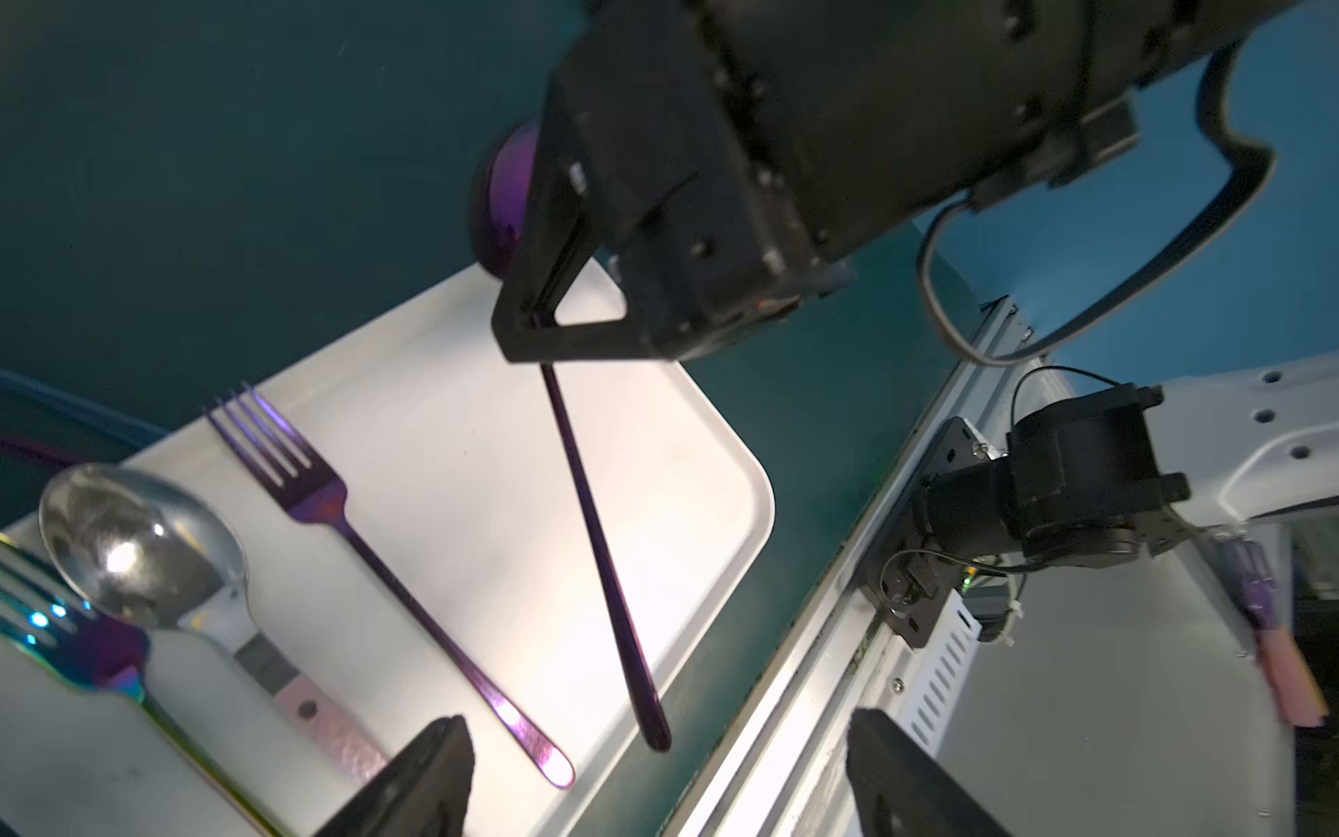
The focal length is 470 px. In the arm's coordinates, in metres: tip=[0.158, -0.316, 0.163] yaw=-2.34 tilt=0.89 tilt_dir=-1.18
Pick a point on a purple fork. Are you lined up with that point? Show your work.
Purple fork: pixel (399, 585)
Going straight down, the gripper lands at: (528, 647)
Offset right in the image ≈ -0.058 m
Offset up in the image ≈ 0.026 m
Image right, in the arm's axes = (cos(yaw), sin(yaw)) = (cos(-2.34), sin(-2.34)) = (-0.696, -0.718)
Image up, in the arm's axes = (-sin(yaw), cos(yaw)) = (0.718, -0.696)
Move = offset right × image right + offset up × image up = -0.058 × (-0.696, -0.718) + 0.026 × (0.718, -0.696) = (0.059, 0.024) m
New position = tip + move = (0.158, -0.316) + (0.059, 0.024) = (0.217, -0.292) m
Distance to move = √(0.059² + 0.024²) = 0.064 m
Lined up (within 0.02 m)? 0.064 ≥ 0.02, so no
